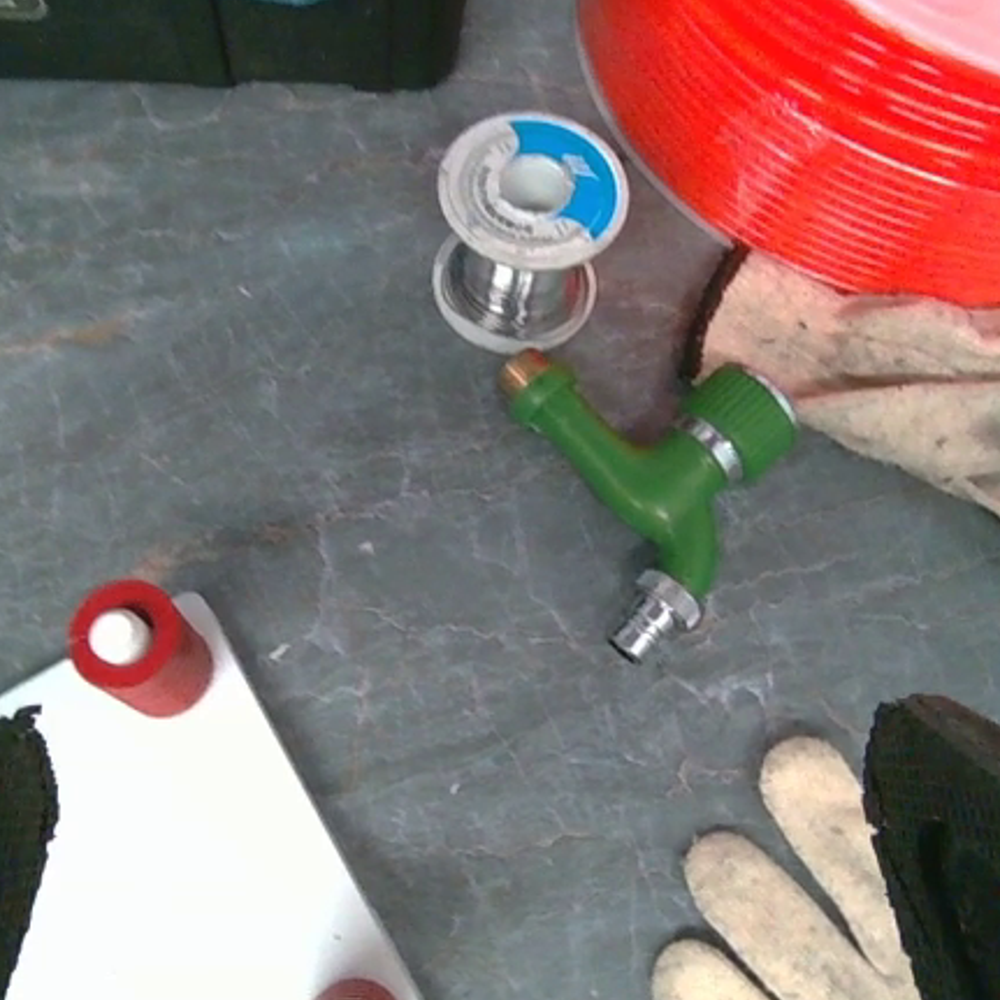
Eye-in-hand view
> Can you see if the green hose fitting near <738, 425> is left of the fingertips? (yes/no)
no
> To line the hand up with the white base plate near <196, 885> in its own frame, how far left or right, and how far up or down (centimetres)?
7.0 centimetres to the left / 16.1 centimetres down
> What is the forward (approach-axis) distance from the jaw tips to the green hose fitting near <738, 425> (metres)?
~0.206 metres
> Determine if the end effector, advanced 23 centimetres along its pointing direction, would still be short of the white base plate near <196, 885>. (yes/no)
no
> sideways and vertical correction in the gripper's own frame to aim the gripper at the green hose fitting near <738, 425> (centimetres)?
10.1 centimetres to the right / 5.8 centimetres down
